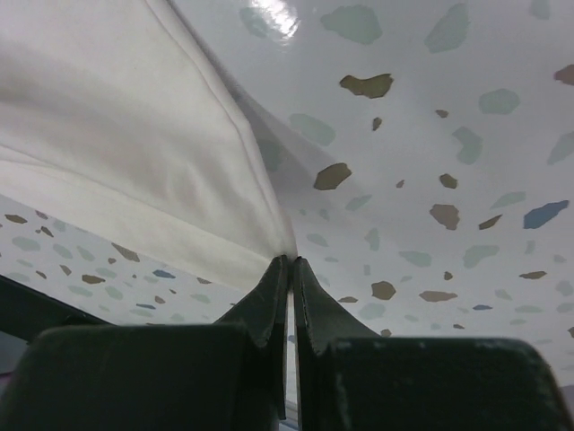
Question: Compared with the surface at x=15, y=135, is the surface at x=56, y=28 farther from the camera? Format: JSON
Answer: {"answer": false}

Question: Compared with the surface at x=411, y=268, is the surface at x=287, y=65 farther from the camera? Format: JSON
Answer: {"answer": false}

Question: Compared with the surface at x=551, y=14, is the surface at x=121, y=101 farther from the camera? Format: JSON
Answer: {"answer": true}

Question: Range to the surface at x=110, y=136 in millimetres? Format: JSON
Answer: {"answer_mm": 166}

